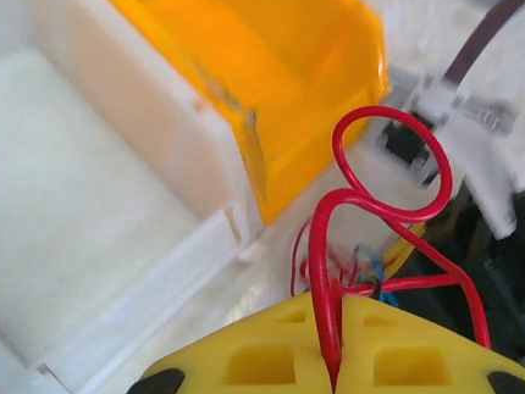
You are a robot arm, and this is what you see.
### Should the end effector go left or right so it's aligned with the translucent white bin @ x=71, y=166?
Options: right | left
left

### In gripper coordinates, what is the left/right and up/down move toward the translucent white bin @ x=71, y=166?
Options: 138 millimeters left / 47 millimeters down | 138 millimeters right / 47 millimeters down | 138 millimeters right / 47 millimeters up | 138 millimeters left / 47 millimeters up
138 millimeters left / 47 millimeters down

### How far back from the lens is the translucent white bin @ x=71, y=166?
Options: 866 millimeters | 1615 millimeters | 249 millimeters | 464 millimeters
249 millimeters

